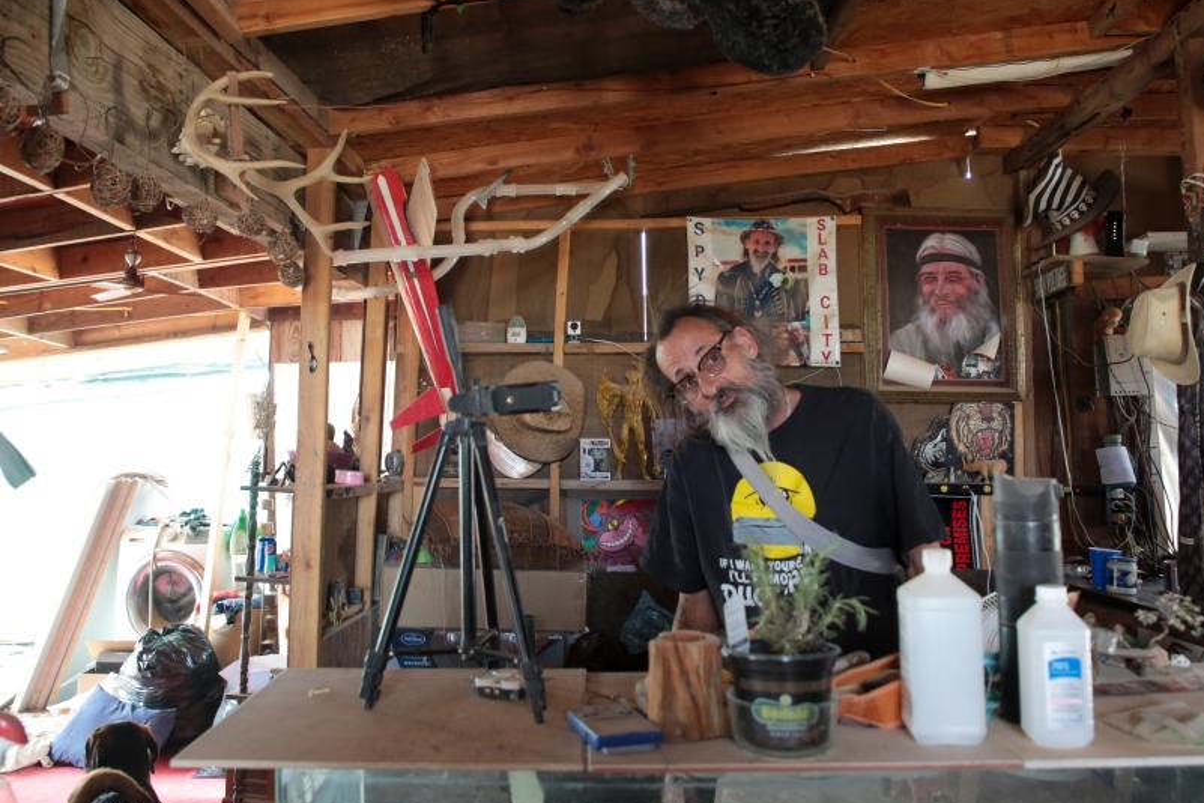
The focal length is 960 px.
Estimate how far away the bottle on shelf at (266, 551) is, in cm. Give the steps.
Edges: (267, 522), (267, 574)
Physical size ≈ 29.1 cm
Size in the image = 574 − 522 = 52 px
Depth = focal length × physical size / size in the image = 960 × 29.1 / 52 = 537.2 cm
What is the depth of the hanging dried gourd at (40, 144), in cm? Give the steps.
Edges: (43, 121), (43, 174)
Physical size ≈ 15.7 cm
Size in the image = 174 − 121 = 53 px
Depth = focal length × physical size / size in the image = 960 × 15.7 / 53 = 284.4 cm
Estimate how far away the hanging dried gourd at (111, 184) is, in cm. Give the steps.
Edges: (104, 157), (104, 207)
Physical size ≈ 16.0 cm
Size in the image = 207 − 157 = 50 px
Depth = focal length × physical size / size in the image = 960 × 16.0 / 50 = 307.2 cm
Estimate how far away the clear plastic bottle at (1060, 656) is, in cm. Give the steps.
Edges: (1050, 584), (1057, 749)
Physical size ≈ 25.8 cm
Size in the image = √((1057 − 1050)² + (749 − 584)²) = 165 px
Depth = focal length × physical size / size in the image = 960 × 25.8 / 165 = 150.1 cm
